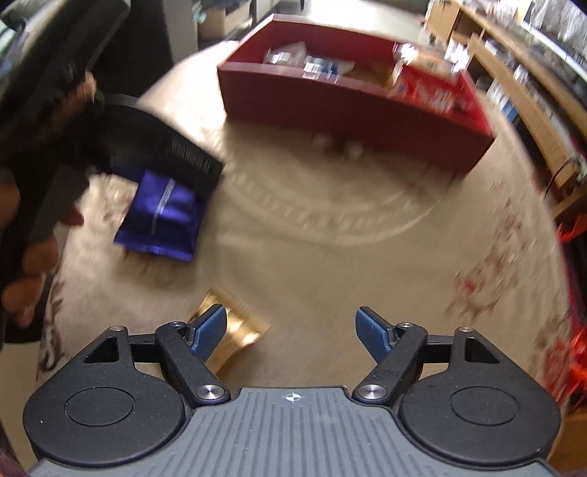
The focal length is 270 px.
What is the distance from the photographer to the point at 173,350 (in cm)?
7.3

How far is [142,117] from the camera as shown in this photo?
9.6cm

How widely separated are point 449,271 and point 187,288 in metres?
0.22

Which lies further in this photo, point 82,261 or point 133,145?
point 82,261

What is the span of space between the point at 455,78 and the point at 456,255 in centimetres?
21.6

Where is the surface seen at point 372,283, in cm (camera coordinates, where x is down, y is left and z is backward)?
(2.8, -6.1, -20.5)

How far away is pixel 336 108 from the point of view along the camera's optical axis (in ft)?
0.75

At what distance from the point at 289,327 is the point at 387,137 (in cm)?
19.8

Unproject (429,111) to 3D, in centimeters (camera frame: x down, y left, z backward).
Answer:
(-12.2, -12.1, -20.0)

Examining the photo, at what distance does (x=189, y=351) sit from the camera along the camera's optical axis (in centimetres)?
7.3

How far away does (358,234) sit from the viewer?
221mm

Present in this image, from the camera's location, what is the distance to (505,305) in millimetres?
198

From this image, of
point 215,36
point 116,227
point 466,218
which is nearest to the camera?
point 116,227

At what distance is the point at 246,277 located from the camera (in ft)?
0.66

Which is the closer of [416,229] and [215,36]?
[416,229]

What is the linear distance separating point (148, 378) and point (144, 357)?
27 millimetres

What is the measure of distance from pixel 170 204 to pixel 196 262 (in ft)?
0.17

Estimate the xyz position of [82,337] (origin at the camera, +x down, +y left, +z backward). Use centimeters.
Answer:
(7.4, 17.4, -16.8)

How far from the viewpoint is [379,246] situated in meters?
0.22

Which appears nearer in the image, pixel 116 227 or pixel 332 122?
pixel 116 227

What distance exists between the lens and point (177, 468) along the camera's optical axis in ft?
0.10

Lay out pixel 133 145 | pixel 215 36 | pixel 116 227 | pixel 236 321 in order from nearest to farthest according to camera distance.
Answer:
pixel 133 145 → pixel 236 321 → pixel 116 227 → pixel 215 36

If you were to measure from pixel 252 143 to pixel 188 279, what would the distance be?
14.7cm
